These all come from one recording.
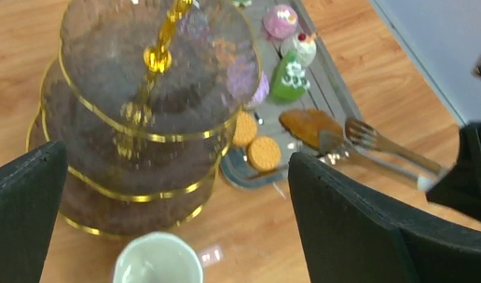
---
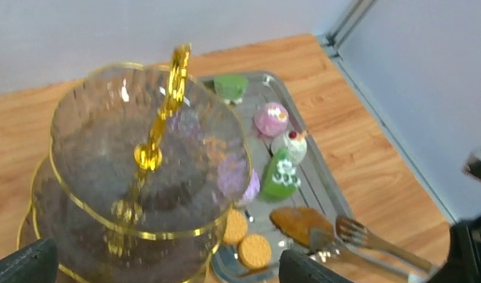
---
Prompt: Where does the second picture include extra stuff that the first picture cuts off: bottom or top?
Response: top

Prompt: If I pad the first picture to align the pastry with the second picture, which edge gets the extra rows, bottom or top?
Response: top

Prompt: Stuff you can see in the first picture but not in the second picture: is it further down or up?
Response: down

